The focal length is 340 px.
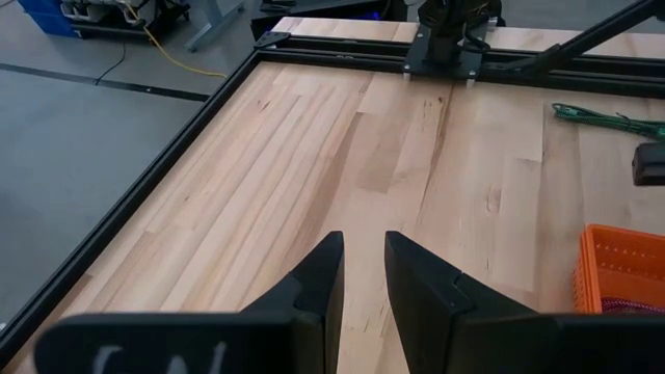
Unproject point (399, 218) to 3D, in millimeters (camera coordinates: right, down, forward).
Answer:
(81, 36, 424)

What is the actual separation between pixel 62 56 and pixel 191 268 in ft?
11.570

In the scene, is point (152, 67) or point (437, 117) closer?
point (437, 117)

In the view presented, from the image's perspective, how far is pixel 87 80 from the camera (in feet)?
8.465

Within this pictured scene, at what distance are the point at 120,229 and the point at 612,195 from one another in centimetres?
64.7

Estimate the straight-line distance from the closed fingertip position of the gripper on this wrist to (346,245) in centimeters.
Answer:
30.5

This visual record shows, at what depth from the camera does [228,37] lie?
2.717m

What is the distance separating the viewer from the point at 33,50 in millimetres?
3029

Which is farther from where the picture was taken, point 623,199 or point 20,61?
point 20,61

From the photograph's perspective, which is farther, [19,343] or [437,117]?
[437,117]

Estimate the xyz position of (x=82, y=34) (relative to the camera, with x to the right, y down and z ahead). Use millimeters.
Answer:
(-2301, -1416, 3029)

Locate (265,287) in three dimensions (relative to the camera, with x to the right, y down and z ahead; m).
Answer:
(-0.081, 0.113, 0.390)

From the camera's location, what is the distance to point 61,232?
1.667 meters

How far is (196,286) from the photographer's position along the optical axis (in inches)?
15.86

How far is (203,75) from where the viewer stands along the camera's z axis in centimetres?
240.8

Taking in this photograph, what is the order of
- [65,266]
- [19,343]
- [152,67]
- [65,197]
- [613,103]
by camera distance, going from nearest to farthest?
[19,343] → [65,266] → [613,103] → [65,197] → [152,67]

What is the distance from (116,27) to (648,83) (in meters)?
3.469

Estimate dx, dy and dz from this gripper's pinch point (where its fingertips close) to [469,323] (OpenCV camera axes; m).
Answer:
(0.011, 0.002, -0.056)

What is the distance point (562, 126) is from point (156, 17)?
3162 mm

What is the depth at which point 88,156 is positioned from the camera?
201.5cm

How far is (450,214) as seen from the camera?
41.8cm

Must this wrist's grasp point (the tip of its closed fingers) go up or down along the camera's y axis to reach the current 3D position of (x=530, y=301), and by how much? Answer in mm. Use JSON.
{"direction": "down", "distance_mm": 95}

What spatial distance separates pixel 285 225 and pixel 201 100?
2.055 metres

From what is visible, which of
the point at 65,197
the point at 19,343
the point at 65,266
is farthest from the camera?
the point at 65,197

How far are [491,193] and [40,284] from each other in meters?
1.908

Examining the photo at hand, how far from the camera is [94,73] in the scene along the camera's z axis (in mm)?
2649

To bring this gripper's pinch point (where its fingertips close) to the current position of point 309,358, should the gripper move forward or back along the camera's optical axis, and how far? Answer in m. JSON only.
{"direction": "back", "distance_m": 0.061}
